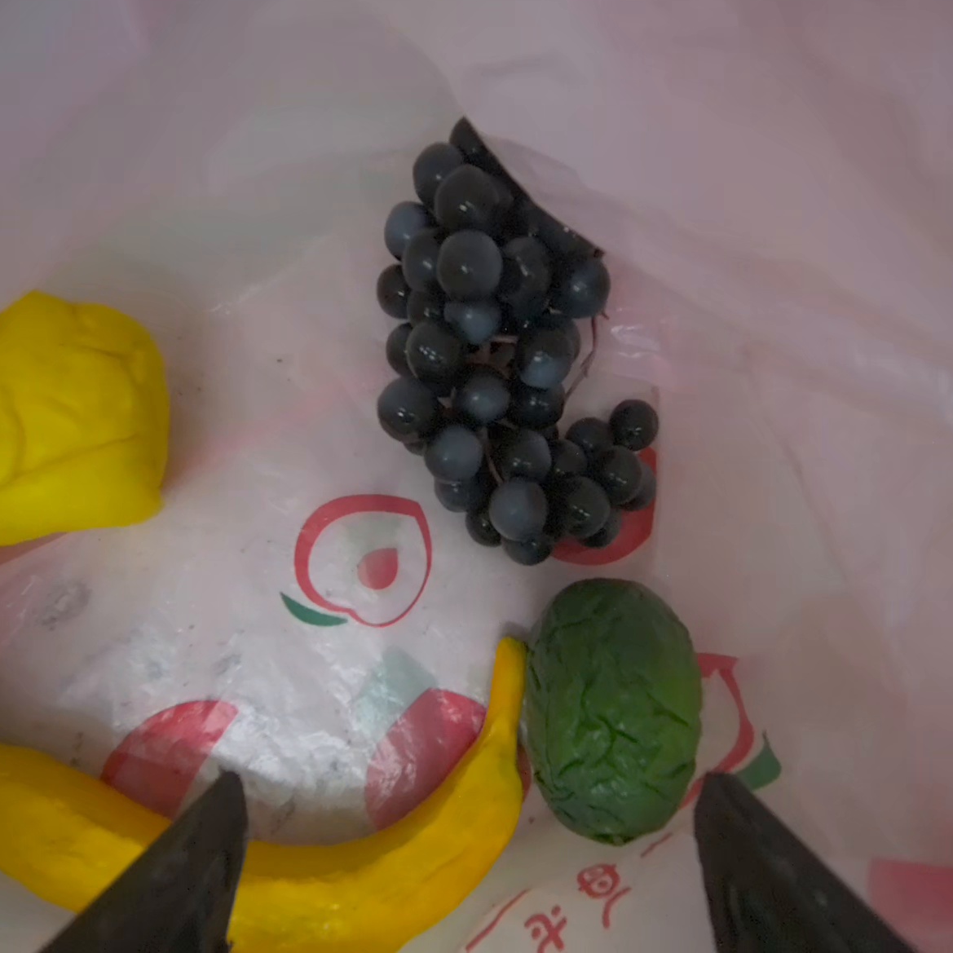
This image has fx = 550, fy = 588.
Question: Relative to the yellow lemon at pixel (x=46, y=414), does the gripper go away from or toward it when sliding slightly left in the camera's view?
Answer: toward

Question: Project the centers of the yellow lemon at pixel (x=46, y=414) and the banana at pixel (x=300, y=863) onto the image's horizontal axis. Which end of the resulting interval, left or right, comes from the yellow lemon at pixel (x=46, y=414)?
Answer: left

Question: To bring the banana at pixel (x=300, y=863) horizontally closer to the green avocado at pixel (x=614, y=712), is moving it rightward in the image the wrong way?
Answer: no

